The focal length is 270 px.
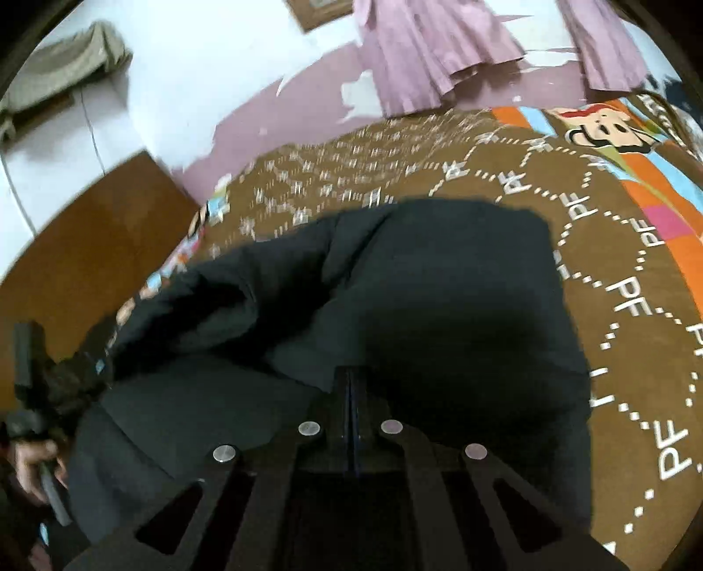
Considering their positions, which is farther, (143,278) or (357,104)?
(143,278)

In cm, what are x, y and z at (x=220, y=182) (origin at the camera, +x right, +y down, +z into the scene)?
(-56.5, -55.0, 101.9)

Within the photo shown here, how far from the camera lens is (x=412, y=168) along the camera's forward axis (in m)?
0.32

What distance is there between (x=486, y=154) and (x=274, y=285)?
267mm

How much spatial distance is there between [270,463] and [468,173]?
29.4 centimetres

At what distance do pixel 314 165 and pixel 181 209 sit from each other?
0.79 m

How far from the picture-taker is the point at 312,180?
0.54 m

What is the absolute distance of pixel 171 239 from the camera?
941 mm

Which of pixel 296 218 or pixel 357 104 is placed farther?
pixel 357 104

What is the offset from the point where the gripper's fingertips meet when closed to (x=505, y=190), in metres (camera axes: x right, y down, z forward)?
(0.147, -0.144, 0.075)

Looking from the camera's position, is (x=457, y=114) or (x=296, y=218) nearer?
(x=296, y=218)

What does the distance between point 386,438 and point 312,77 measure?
0.98 metres

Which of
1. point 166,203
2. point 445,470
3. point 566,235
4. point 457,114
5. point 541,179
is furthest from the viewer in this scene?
point 166,203

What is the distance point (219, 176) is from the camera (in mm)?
997

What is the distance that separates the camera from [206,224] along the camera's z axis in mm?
669

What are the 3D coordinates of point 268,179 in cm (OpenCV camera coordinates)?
(-18.8, -30.3, 57.8)

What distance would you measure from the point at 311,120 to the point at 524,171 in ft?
2.71

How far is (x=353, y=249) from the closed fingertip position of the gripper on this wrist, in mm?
75

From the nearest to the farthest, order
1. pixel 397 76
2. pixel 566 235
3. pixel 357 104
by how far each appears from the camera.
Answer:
pixel 566 235 < pixel 397 76 < pixel 357 104

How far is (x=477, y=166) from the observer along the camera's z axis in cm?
23.8

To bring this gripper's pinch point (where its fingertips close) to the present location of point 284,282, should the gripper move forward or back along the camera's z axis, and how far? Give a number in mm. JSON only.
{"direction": "forward", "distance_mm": 23}

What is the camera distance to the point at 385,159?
1.641ft

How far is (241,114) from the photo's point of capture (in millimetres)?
772

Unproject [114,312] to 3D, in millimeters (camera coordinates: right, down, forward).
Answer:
(-804, 21, 675)

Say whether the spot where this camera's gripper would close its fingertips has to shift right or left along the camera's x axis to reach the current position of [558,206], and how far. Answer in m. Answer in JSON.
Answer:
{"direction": "right", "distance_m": 0.177}

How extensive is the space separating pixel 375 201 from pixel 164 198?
1094 millimetres

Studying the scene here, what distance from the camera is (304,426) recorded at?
0.08 metres
